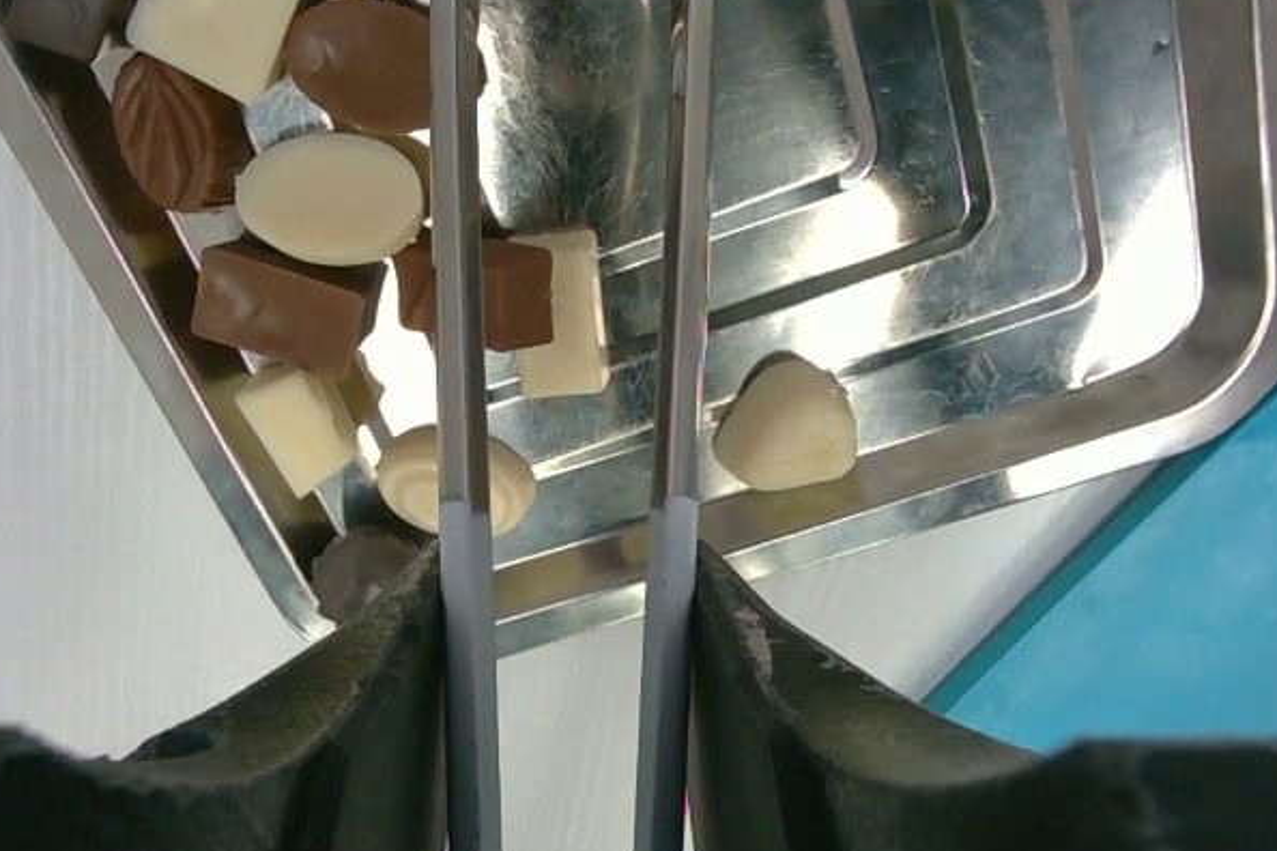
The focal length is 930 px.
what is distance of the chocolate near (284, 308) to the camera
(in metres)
Estimated at 0.201m.

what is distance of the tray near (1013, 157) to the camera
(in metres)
Estimated at 0.204m.

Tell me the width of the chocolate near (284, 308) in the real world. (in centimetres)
The chocolate near (284, 308): about 2.3cm.

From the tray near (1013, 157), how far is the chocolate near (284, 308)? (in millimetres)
163mm

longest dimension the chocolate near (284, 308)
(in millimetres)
It measures roughly 38mm.

